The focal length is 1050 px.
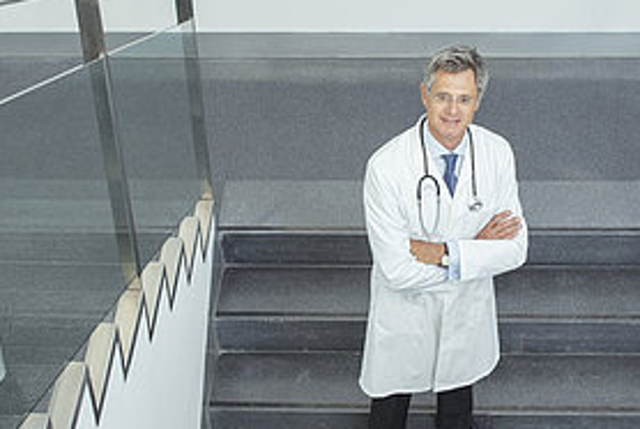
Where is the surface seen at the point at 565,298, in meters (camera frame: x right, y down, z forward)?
(0.95, 0.33, 4.02)

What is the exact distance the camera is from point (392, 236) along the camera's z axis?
3127 mm

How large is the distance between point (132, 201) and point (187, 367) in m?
0.78

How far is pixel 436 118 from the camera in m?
2.94

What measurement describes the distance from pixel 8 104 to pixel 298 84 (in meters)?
2.78

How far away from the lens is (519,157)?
4467 millimetres

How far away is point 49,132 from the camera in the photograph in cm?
267

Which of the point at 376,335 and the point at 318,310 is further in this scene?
the point at 318,310

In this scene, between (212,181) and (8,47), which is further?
(8,47)

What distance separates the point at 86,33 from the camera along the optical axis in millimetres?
2964

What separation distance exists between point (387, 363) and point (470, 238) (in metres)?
0.52

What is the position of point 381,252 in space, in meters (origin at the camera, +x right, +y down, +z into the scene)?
(0.19, 0.11, 3.16)

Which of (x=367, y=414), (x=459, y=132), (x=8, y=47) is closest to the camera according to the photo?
(x=459, y=132)

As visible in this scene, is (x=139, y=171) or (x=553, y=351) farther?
(x=553, y=351)

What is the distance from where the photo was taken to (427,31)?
5127mm

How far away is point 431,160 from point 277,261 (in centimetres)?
133

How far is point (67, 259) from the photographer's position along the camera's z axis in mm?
2862

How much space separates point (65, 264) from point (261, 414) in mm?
1400

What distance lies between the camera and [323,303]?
411 centimetres

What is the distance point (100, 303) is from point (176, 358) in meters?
0.65

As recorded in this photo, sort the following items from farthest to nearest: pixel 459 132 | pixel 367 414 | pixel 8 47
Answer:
1. pixel 8 47
2. pixel 367 414
3. pixel 459 132

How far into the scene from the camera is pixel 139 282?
3314 mm

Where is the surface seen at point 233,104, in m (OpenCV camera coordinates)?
(-0.40, -0.52, 4.98)
